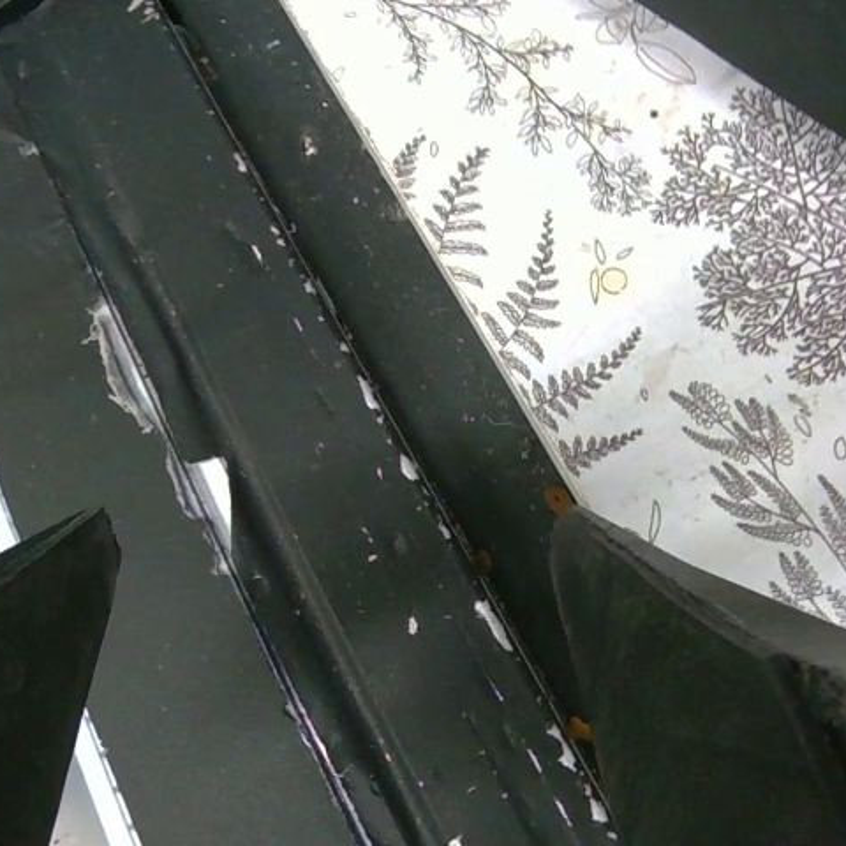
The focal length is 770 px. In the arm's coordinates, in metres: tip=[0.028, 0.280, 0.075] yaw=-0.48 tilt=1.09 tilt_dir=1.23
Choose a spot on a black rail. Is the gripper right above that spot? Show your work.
Black rail: at (286, 353)
Spot straight below the gripper: (396, 544)
Error right in the picture ≈ -0.032 m
Error up in the picture ≈ 0.058 m
Picture right, in the arm's axes = (cos(yaw), sin(yaw)) = (cos(-0.48), sin(-0.48)) = (0.887, -0.462)
Picture up, in the arm's axes = (-sin(yaw), cos(yaw)) = (0.462, 0.887)
Move = error right · picture right + error up · picture up = -0.032 · (0.887, -0.462) + 0.058 · (0.462, 0.887) = (-0.002, 0.066) m
Goal = tip + move = (0.028, 0.280) + (-0.002, 0.066) = (0.026, 0.346) m
Length of the move = √((-0.002)² + 0.066²) = 0.066 m
Lined up (within 0.02 m)? 0.066 ≥ 0.02, so no
